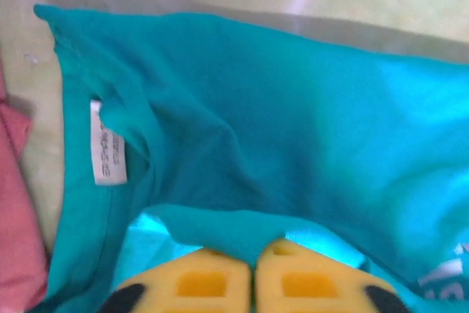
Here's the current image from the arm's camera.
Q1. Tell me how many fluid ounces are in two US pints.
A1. Two US pints are 32 US fluid ounces.

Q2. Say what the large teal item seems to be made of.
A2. Soft woven or knit fabric

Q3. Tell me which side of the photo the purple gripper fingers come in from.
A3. The bottom, but they're yellow, not purple.

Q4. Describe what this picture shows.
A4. A yellow gripper is at the edge of a crumpled teal cloth with a small white tag, lying on a pale surface beside a piece of pink material.

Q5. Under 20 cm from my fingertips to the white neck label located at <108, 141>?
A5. yes

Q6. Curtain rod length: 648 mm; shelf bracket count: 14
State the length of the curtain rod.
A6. 648 mm

